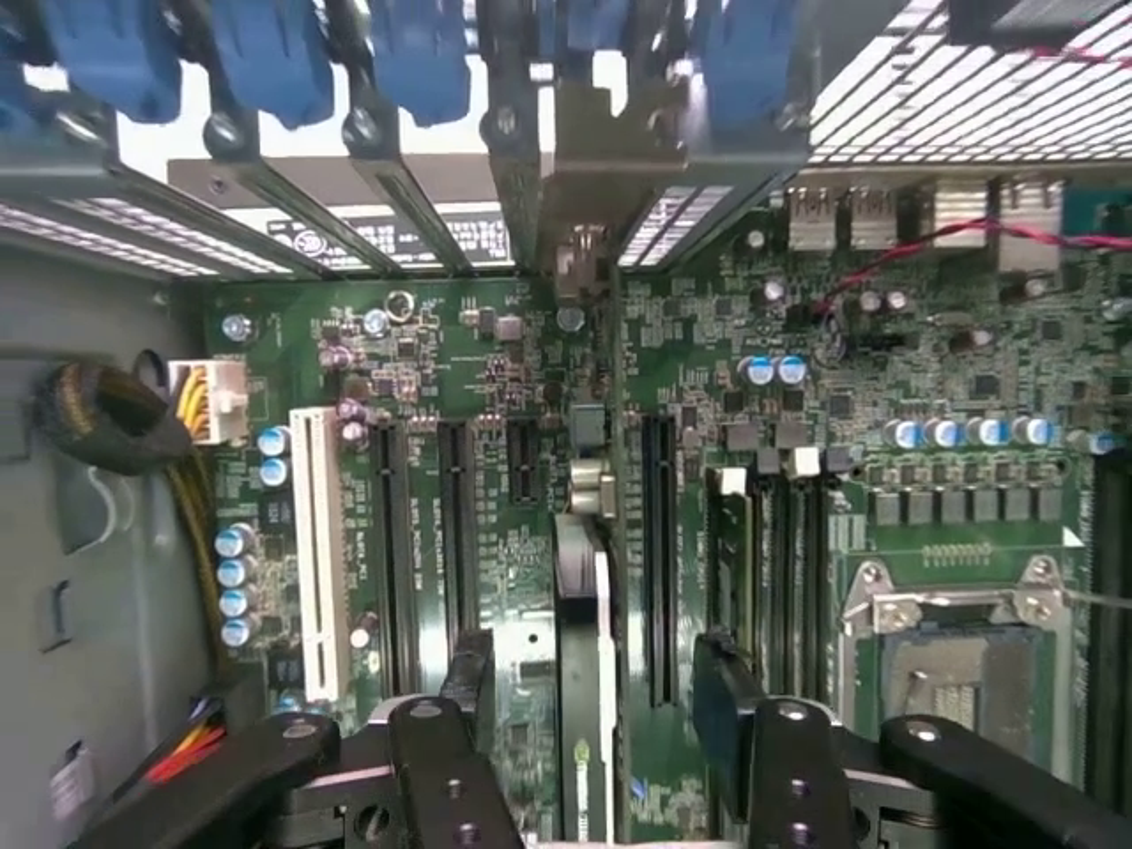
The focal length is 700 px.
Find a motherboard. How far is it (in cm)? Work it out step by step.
Location: (846, 481)
Edge pixels: (218, 553), (1091, 503)
Apparent size = √((1091 − 218)² + (553 − 503)²) = 874 px
True size ≈ 27.1 cm
Depth = focal length × true size ÷ apparent size = 700 × 27.1 ÷ 874 = 21.7 cm
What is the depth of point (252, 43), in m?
0.085
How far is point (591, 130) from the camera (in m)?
0.101
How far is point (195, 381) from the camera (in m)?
0.185
